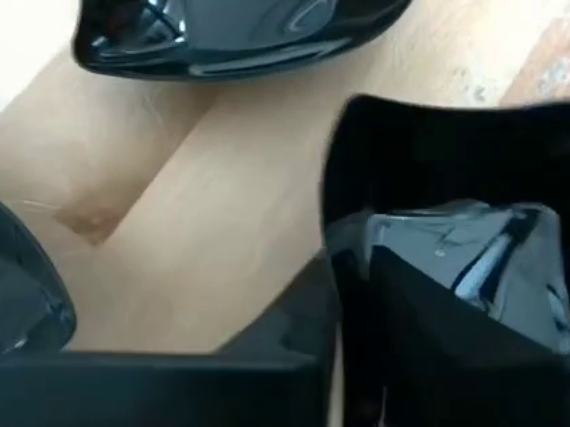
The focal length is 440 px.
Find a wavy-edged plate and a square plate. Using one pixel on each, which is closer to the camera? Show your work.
Wavy-edged plate: pixel (252, 6), depth ≈ 13.1 cm
Square plate: pixel (534, 216), depth ≈ 11.0 cm
Comparison: 11.0 < 13.1
Closer: square plate
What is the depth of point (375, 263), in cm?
9.6
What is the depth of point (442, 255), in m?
0.106
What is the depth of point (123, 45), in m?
0.107
